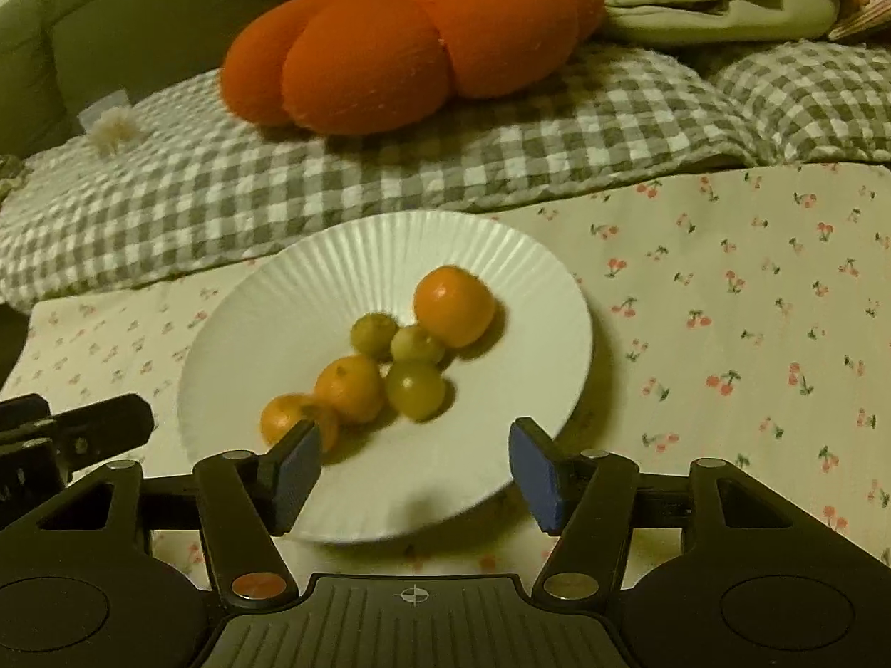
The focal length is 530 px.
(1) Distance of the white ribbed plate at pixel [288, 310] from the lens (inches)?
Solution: 12.3 inches
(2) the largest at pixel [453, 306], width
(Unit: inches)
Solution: 1.6 inches
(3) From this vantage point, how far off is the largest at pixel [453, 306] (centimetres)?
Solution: 25.4 centimetres
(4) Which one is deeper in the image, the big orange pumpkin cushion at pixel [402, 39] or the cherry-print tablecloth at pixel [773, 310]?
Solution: the big orange pumpkin cushion
